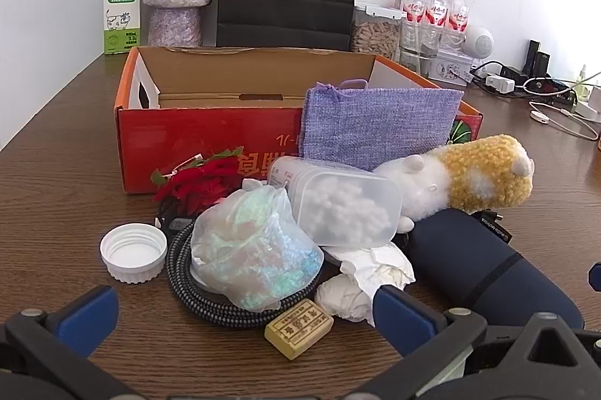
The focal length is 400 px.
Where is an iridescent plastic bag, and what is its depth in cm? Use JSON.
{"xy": [253, 255], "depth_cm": 18.2}
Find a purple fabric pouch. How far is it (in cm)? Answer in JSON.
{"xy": [355, 125], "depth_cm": 28.9}
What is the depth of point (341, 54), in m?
0.505
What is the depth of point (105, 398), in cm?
6.0
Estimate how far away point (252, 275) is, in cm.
18.2
